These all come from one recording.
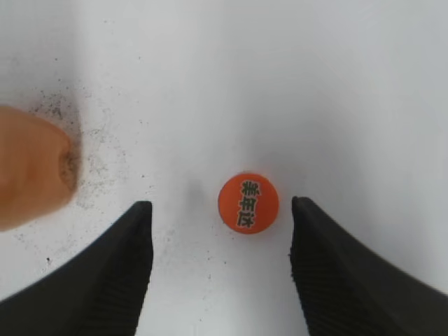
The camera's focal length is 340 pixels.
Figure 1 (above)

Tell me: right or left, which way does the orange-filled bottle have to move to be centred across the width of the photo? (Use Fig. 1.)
Right
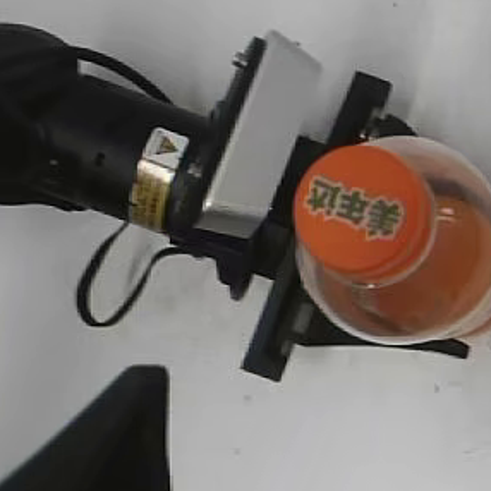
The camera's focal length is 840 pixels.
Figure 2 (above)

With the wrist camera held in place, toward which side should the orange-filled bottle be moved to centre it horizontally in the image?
Left
